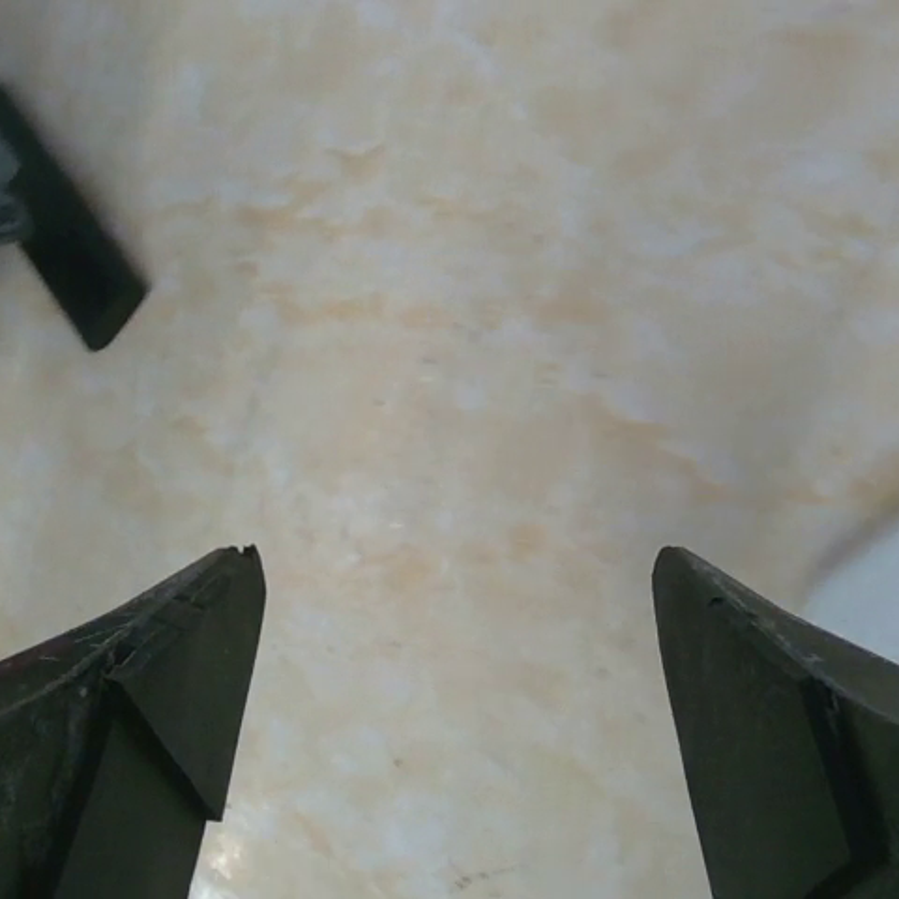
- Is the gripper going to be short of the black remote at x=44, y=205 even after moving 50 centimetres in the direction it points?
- no
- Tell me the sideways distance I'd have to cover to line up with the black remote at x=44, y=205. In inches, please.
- left by 7.3 inches
